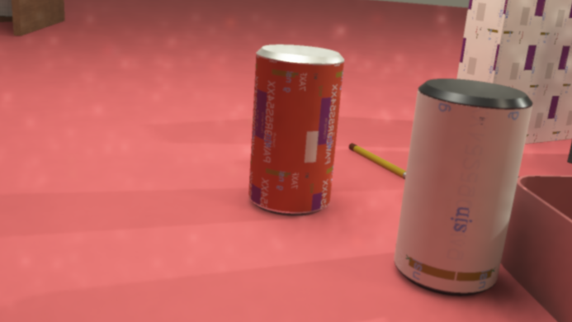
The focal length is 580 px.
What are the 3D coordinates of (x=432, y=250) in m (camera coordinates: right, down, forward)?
(0.087, 0.053, 0.339)

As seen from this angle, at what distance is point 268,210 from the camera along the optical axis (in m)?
0.444

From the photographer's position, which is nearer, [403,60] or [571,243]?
[571,243]

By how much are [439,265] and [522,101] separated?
0.106 m

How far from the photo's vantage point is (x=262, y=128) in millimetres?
430

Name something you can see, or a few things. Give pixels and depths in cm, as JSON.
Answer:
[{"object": "box", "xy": [533, 45], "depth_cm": 65.2}, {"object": "can", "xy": [294, 128], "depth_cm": 41.9}]

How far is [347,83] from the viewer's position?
1.001 metres

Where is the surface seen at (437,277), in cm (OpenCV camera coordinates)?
(9.0, 6.9, 34.1)

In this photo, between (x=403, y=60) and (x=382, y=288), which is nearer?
(x=382, y=288)

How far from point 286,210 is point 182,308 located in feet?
0.460

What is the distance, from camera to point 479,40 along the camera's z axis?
2.134 ft

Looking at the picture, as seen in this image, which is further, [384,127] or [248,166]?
[384,127]

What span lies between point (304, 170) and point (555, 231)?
0.582 ft

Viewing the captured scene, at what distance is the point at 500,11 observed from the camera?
0.620 m

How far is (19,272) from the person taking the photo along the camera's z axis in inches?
13.52

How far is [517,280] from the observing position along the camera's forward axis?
368 mm

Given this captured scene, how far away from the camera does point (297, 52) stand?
42.2 cm

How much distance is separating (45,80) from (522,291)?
714 mm
